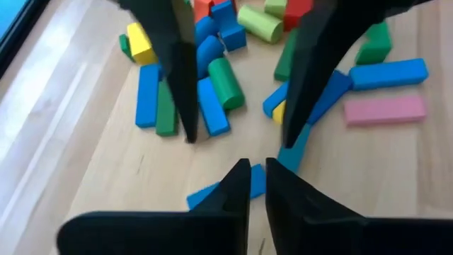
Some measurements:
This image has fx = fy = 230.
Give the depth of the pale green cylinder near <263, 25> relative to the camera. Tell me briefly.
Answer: 29.5 centimetres from the camera.
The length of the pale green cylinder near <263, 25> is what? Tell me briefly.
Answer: About 6.7 centimetres, I think.
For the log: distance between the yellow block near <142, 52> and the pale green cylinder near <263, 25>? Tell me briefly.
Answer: That's roughly 16.7 centimetres.
